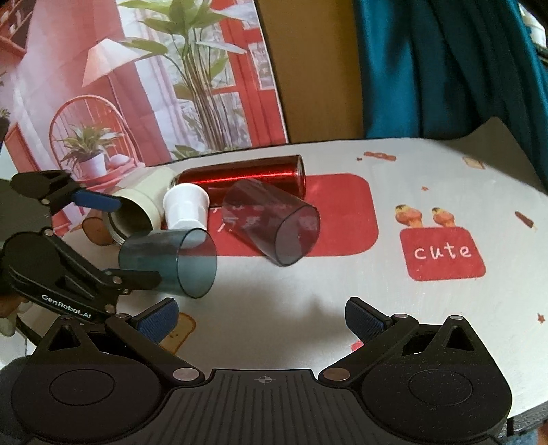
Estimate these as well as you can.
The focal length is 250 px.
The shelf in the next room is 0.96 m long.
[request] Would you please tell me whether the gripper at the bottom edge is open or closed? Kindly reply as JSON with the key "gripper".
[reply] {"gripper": "open"}
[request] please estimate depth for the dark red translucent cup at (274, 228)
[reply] The distance between the lens and the dark red translucent cup at (274, 228) is 8.8 inches.
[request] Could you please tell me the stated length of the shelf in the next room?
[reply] 0.96 m
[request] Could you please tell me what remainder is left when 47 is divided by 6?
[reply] A remainder of 5
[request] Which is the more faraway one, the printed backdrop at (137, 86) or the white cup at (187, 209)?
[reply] Ranking the printed backdrop at (137, 86) and the white cup at (187, 209) by depth, the farther comes out as the printed backdrop.
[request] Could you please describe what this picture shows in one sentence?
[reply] Several cup-like objects in dark and pale colours sit on a white surface with red patches, with black robotic parts in the foreground and at the left, and a plant-patterned backdrop and teal curtain behind.
